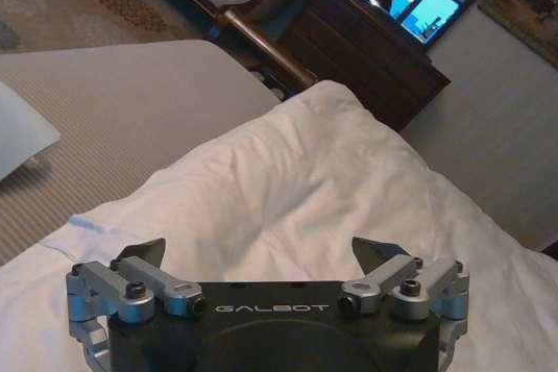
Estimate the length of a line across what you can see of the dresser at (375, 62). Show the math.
Physical size ≈ 109.2 cm
Opposite edges: (301, 10), (429, 100)
Size in pixels = √((429 − 301)² + (100 − 10)²) = 156 px
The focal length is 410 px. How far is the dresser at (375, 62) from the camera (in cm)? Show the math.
Distance from the camera = focal length × physical size ÷ size in pixels = 410 × 109.2 ÷ 156 = 287.0 cm
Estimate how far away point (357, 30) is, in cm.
286.0
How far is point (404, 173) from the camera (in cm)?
118.2
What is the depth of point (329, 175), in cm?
83.1
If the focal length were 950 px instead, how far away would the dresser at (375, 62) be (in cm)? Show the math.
Distance from the camera = focal length × physical size ÷ size in pixels = 950 × 109.2 ÷ 156 = 665.0 cm
